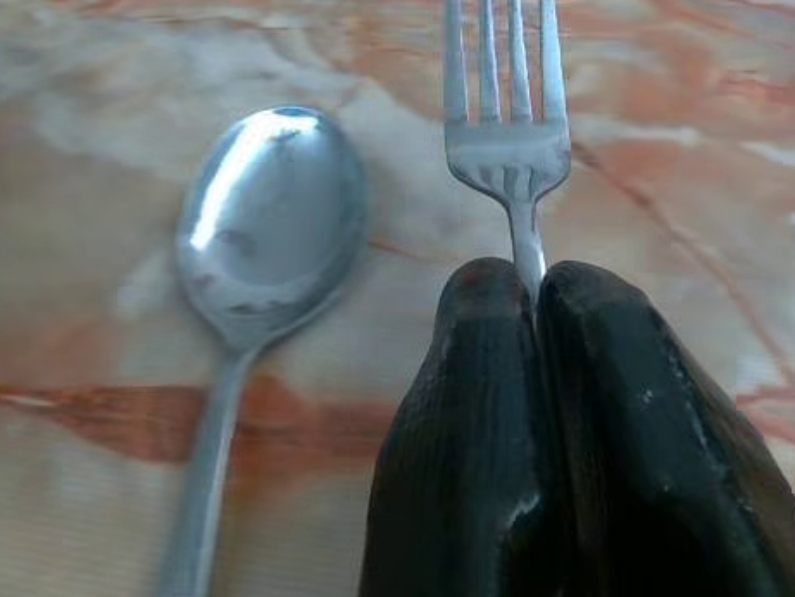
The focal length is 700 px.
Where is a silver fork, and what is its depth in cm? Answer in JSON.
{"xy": [513, 159], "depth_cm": 13.6}
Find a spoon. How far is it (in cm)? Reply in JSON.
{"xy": [275, 218], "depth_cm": 14.2}
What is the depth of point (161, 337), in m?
0.139
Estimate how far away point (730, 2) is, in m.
0.241
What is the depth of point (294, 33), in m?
0.223
